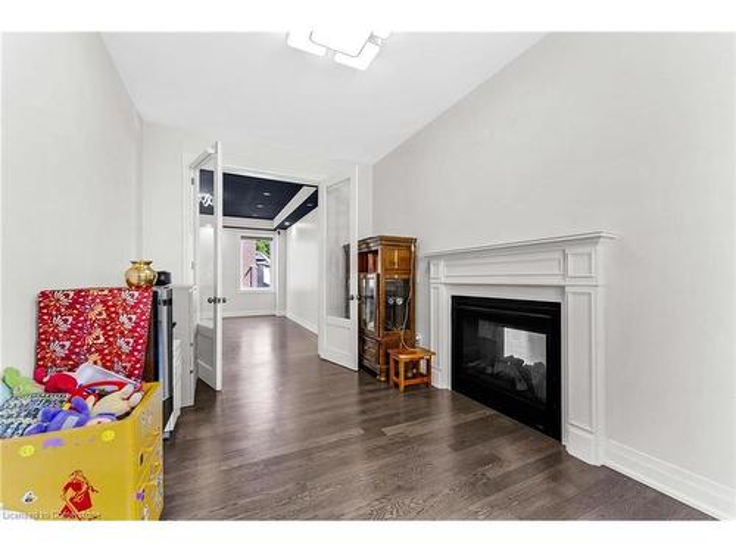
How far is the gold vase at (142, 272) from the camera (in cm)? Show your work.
Edges: (124, 273), (157, 273)
True size ~ 18.5 cm
Size in the image = 157 - 124 = 33 px
Focal length ~ 310 px
Distance from the camera = focal length * true size / size in the image = 310 * 18.5 / 33 = 173.8 cm
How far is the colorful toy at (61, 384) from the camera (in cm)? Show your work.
Edges: (44, 381), (79, 384)
True size ~ 12.6 cm
Size in the image = sqrt((79 - 44)**2 + (384 - 381)**2) = 35 px
Distance from the camera = focal length * true size / size in the image = 310 * 12.6 / 35 = 111.6 cm
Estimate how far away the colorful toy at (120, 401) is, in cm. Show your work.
Edges: (92, 414), (141, 389)
True size ~ 19.0 cm
Size in the image = sqrt((141 - 92)**2 + (414 - 389)**2) = 55 px
Distance from the camera = focal length * true size / size in the image = 310 * 19.0 / 55 = 107.1 cm
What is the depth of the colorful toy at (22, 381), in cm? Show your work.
Edges: (3, 369), (41, 394)
True size ~ 15.5 cm
Size in the image = sqrt((41 - 3)**2 + (394 - 369)**2) = 45 px
Distance from the camera = focal length * true size / size in the image = 310 * 15.5 / 45 = 106.8 cm
